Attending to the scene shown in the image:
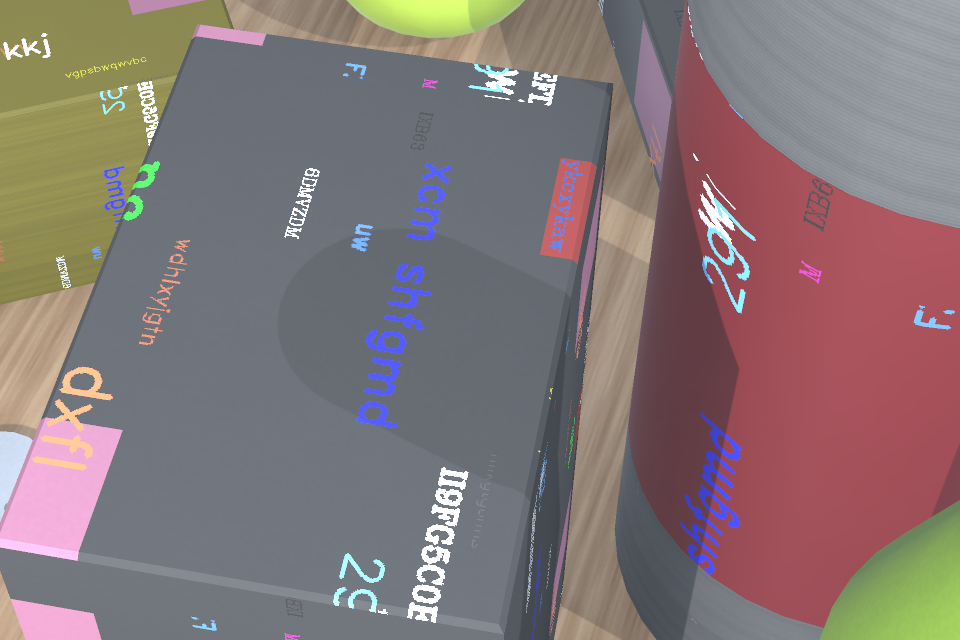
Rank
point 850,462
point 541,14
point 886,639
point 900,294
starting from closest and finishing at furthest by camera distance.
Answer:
point 886,639 → point 900,294 → point 850,462 → point 541,14

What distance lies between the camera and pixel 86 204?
428 millimetres

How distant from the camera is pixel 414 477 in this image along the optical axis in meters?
0.237

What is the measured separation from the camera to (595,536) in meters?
0.410

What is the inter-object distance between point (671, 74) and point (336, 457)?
230 millimetres

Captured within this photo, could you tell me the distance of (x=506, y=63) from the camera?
0.497 m

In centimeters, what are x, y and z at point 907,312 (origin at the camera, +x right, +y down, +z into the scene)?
(6.3, -0.1, 27.7)

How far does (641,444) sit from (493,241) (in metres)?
0.113

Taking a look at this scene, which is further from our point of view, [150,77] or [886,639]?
[150,77]

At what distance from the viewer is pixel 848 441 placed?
306 millimetres

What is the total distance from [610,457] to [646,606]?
4.2cm

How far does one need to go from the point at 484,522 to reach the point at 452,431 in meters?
0.014

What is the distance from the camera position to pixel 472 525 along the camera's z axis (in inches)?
9.16

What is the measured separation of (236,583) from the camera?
0.228m

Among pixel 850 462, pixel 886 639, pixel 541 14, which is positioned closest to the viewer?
pixel 886 639

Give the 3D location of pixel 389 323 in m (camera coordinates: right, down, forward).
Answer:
(-0.012, 0.000, 0.251)

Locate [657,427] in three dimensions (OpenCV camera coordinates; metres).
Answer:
(0.033, 0.020, 0.350)

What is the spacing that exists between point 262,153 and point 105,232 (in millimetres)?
177

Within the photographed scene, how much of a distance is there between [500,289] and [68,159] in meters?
0.188

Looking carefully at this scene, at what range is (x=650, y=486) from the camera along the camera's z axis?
36.4 centimetres

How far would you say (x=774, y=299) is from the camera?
11.44 inches

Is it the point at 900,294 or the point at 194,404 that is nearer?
the point at 194,404

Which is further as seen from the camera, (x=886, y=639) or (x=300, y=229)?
(x=300, y=229)
